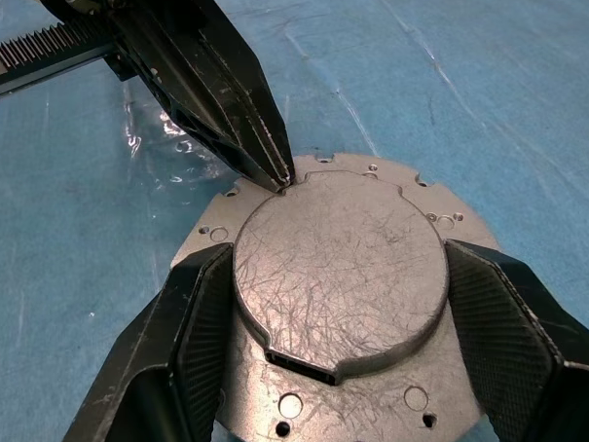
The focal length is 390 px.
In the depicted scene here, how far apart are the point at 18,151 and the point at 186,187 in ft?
0.32

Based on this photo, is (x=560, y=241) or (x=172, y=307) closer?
(x=172, y=307)

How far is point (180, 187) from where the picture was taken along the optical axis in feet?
0.57

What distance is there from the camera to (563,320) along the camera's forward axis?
0.07 m

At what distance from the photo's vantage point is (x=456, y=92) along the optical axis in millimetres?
200

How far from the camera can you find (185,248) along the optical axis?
10.4 cm

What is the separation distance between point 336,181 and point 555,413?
71 mm

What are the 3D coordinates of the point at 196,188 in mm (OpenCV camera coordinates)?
(-44, -15, 172)

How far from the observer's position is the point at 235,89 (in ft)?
0.36

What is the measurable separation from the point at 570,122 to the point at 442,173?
75 mm

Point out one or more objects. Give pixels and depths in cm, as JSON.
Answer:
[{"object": "lid", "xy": [341, 276], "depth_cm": 9.1}]

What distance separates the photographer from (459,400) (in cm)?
8.0

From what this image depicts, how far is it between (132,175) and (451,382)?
156 millimetres

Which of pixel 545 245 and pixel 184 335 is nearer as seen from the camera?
pixel 184 335

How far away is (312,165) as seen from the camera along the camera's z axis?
0.12 meters

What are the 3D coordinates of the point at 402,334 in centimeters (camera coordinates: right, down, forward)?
(2.3, 2.4, 8.2)

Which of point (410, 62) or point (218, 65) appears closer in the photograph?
point (218, 65)

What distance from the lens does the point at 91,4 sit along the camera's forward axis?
0.12 metres
